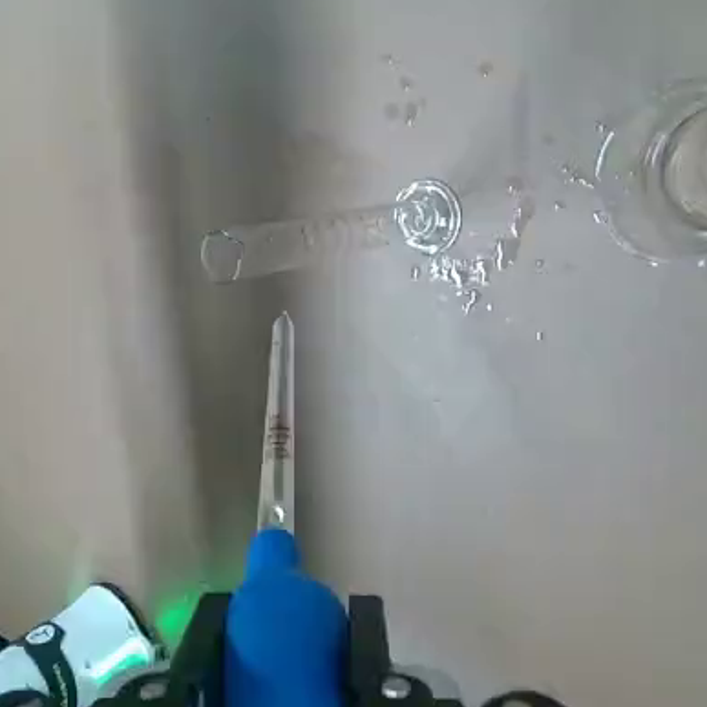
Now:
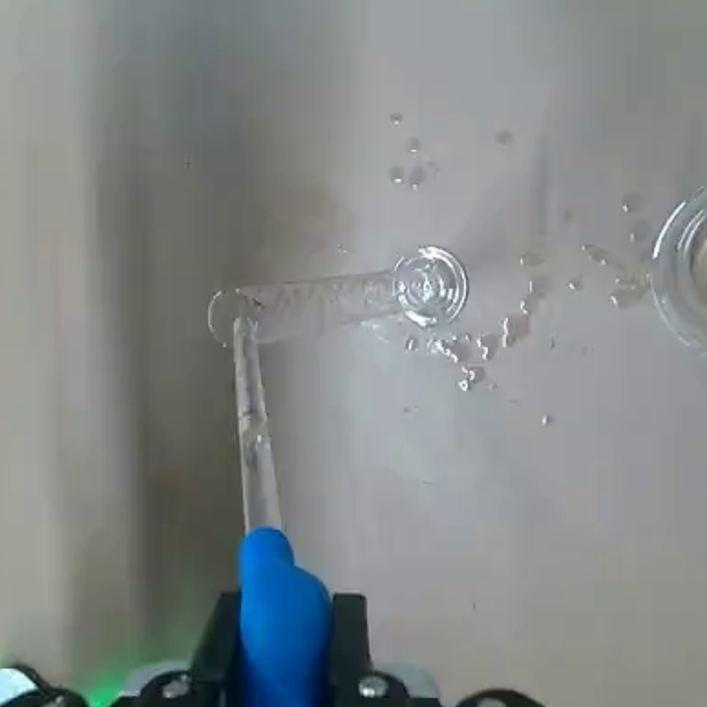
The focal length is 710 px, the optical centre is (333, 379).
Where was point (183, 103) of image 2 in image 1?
[198, 61]
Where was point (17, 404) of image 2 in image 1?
[81, 352]
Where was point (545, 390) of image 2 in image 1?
[536, 306]
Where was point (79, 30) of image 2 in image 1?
[102, 0]
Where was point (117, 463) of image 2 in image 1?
[170, 399]
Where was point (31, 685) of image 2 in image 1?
[116, 600]
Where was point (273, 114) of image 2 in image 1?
[277, 65]
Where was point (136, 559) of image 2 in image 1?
[193, 485]
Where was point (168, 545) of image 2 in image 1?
[220, 470]
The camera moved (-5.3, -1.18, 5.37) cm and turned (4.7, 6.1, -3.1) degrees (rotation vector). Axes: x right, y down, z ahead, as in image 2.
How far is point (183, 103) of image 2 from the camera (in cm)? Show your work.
Same point in image 1: (198, 61)
Lens distortion: small
With the camera's turn undone = (198, 61) rotated by (-4.7, -6.1, 3.1) degrees = (140, 113)
Disparity in x = 140 - 183 = -43 px
Pixels from centre = 140 - 333 = -193 px
Depth = (focal length * move right - pixels from centre * move ahead) / disparity = (710 * (-5.3) - (-193) * 5.37) / (-43) = (-3763 - (-1036.41)) / (-43) = -2726.59 / (-43) = 63.4 cm
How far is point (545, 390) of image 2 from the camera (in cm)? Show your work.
Same point in image 1: (536, 306)
Lens distortion: small
With the camera's turn undone = (536, 306) rotated by (-4.7, -6.1, 3.1) degrees = (458, 374)
Disparity in x = 458 - 545 = -87 px
Pixels from centre = 458 - 333 = 125 px
Depth = (focal length * move right - pixels from centre * move ahead) / disparity = (710 * (-5.3) - 125 * 5.37) / (-87) = (-3763 - 671.25) / (-87) = -4434.25 / (-87) = 51.0 cm
